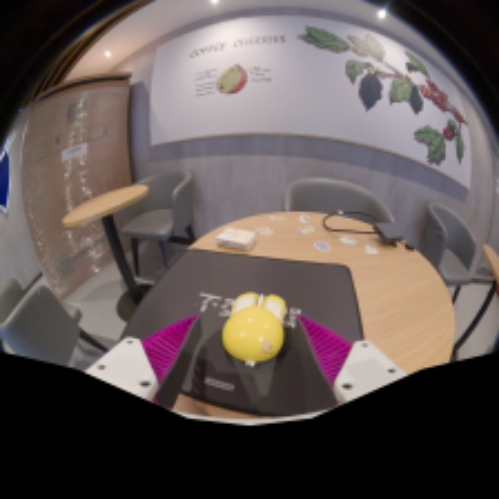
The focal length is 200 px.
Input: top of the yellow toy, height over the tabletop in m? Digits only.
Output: 0.051
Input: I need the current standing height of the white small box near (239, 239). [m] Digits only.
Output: 0.020
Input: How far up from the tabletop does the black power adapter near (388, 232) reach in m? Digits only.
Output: 0.036
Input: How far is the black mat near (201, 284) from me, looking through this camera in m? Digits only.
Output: 0.272
